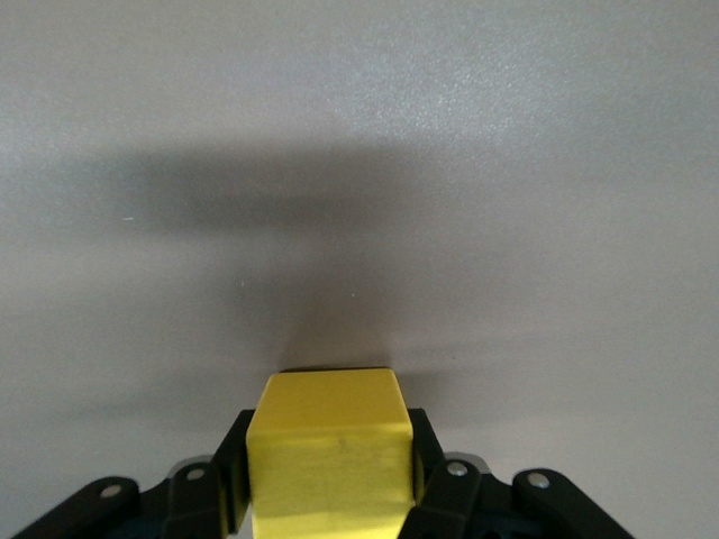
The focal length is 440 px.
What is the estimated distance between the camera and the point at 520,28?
14.0 cm

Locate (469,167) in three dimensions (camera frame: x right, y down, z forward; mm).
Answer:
(37, -36, 152)

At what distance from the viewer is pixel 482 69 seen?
0.144 m

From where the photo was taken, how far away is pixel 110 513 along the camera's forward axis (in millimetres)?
100

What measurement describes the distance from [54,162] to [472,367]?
171mm

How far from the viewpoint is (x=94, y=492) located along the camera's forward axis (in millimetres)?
103

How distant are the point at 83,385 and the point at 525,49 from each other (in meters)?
0.207

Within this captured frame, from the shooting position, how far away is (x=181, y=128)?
0.148 m

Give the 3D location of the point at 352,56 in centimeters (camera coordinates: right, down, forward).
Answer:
(-0.3, -7.1, 14.2)

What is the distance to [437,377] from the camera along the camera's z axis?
0.174 m

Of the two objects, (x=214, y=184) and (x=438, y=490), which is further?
(x=214, y=184)

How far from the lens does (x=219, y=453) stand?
127mm

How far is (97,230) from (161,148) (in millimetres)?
39

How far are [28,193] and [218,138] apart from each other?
7.2cm

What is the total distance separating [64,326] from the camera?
0.167 metres

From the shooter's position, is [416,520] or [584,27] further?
[584,27]

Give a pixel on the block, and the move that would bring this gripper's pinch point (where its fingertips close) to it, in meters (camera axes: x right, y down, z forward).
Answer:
(327, 450), offset (0.001, -0.008, -0.038)

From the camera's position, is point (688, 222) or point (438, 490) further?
point (688, 222)
